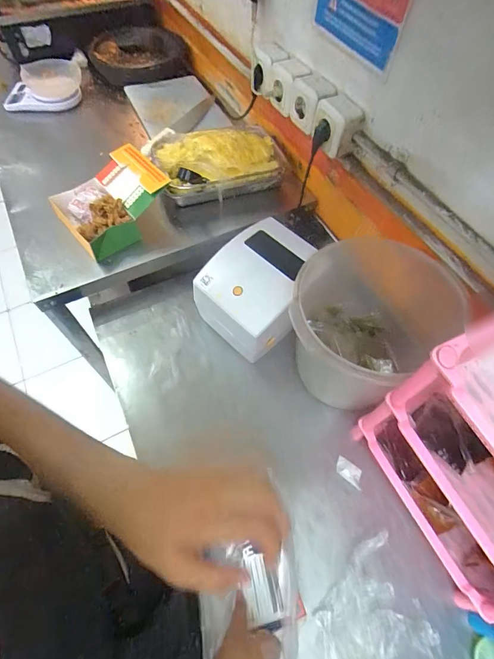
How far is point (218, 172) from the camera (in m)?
0.77
